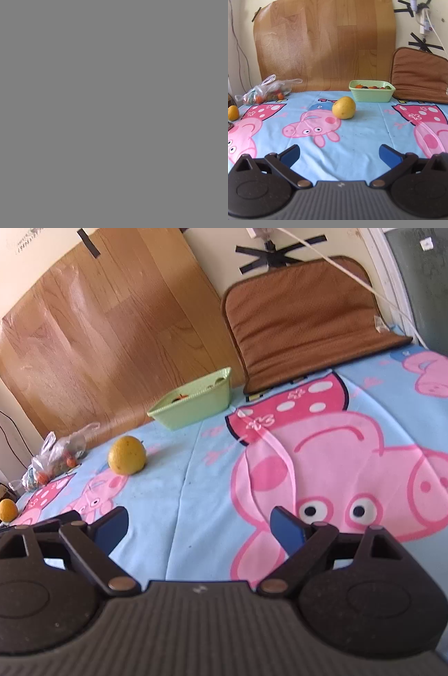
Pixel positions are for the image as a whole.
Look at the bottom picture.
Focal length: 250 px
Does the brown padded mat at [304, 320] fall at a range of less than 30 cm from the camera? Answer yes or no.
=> no
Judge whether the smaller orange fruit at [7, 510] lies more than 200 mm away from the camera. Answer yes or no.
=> yes
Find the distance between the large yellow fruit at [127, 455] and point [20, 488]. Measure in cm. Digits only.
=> 57.0
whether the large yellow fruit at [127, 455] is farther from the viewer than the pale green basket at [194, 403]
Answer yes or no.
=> no
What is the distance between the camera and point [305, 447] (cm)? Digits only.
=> 26.5
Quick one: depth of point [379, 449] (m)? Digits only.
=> 0.210
